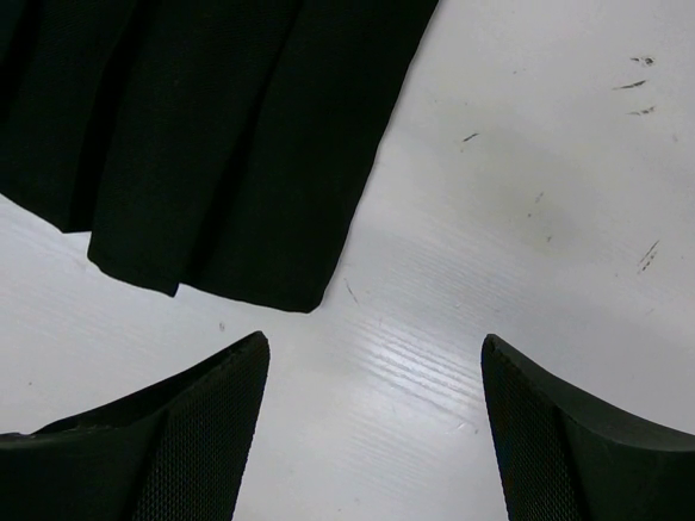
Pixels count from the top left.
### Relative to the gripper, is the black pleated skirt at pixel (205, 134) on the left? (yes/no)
Yes

